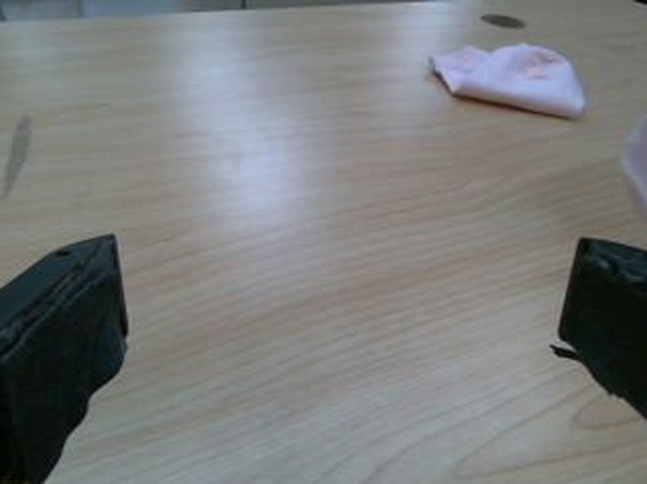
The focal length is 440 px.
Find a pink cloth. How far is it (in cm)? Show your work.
Position in the image: (519, 76)
Endpoints: (432, 57), (581, 88)
Size in the image = sqrt((581 - 432)**2 + (88 - 57)**2) = 152 px
Real size ~ 11.5 cm
Depth = focal length * real size / size in the image = 440 * 11.5 / 152 = 33.3 cm
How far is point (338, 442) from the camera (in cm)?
14.1
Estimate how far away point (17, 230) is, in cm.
20.2
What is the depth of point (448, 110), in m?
0.319
